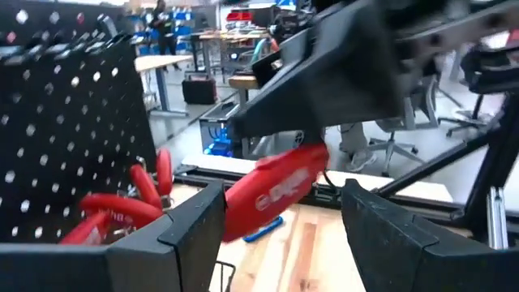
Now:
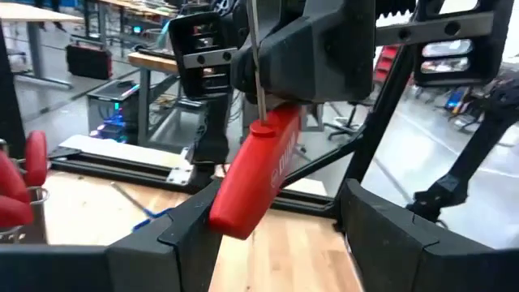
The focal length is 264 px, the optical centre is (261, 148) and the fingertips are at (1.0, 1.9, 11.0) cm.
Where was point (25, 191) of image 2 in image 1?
[158, 200]
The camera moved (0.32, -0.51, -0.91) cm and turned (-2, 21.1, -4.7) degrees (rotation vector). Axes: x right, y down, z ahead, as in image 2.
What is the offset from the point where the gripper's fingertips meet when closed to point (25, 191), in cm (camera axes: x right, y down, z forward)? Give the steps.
Match in image 1: (158, 200)
Lens distortion: small, but the shift is too small to rely on once the turn is undone
Depth: about 20.0 cm
Right of the camera: about -18.1 cm
Down from the camera: about 3.4 cm
From the fingertips = (right, down, depth) - fingertips = (-18.1, 3.4, 20.0) - (1.0, 1.9, 11.0) = (-19.1, 1.5, 9.0) cm
Between the fingers? no
